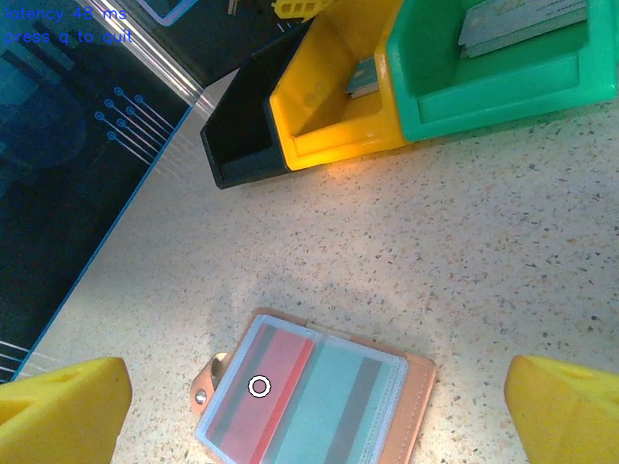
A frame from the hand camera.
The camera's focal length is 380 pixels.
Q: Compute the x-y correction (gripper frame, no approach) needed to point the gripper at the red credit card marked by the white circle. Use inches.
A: 1.4 to the left / 5.1 down
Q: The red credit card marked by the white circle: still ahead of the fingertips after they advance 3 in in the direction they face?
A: Yes
